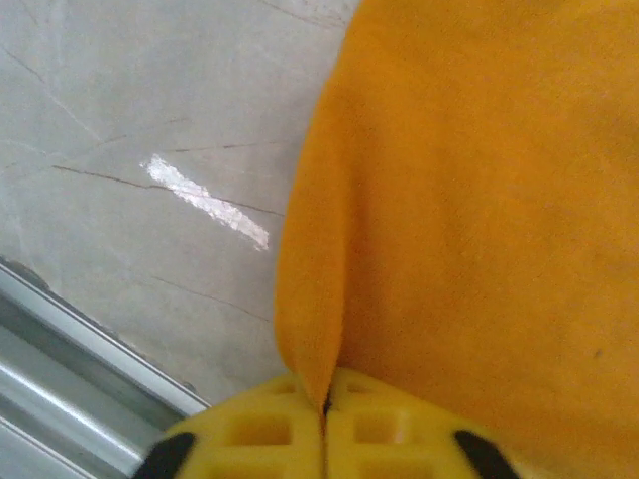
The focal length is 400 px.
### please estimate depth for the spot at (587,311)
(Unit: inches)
3.2

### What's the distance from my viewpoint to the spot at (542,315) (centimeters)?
8.2

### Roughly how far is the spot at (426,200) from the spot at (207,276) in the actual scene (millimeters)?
51

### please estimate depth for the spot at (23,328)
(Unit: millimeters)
102

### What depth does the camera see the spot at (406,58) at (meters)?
0.073

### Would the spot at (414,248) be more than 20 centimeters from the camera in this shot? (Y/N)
N

